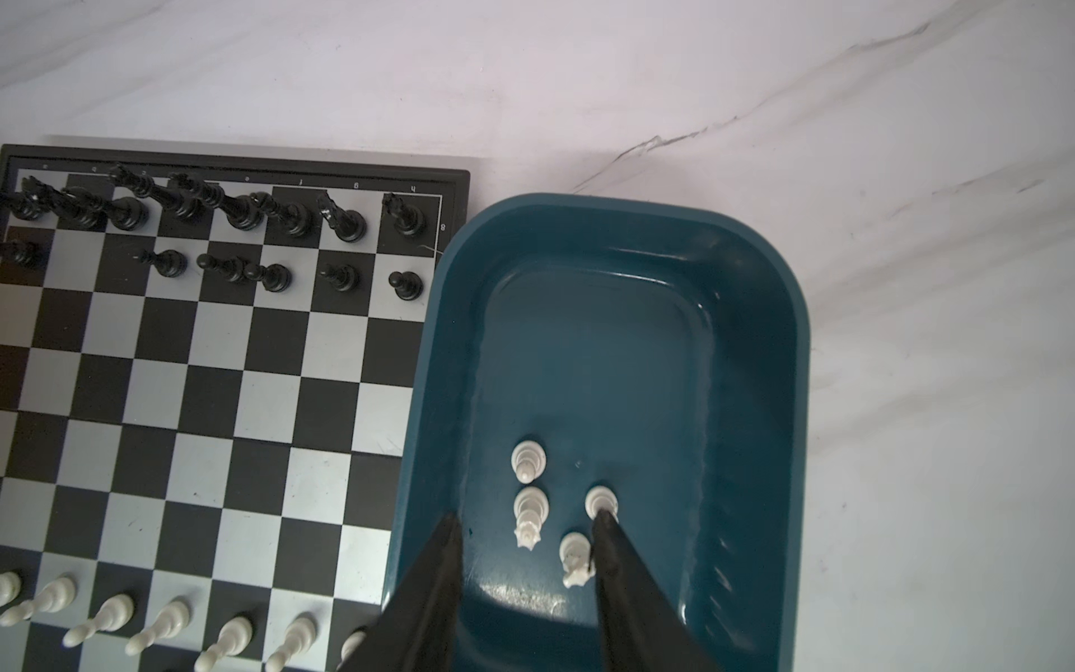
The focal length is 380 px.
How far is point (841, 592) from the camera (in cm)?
20.4
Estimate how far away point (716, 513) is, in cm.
20.0
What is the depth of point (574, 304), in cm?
22.6
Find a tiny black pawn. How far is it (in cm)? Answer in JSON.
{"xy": [405, 281], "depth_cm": 20.3}
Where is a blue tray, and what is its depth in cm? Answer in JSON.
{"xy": [617, 334], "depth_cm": 22.3}
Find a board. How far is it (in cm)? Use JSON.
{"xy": [203, 404], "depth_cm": 22.0}
